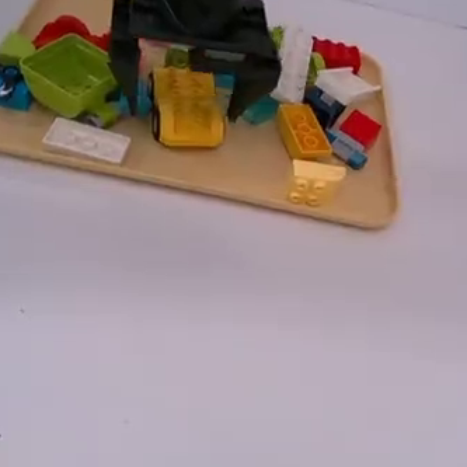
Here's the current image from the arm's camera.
### Along the direction of approach, how far does the orange brick at (305, 131) lie ahead of the tips?
A: 0.437 m B: 0.893 m C: 0.214 m D: 1.823 m
A

### Left of the end effector or right of it, where's the orange brick at (305, 131)?
A: left B: right
B

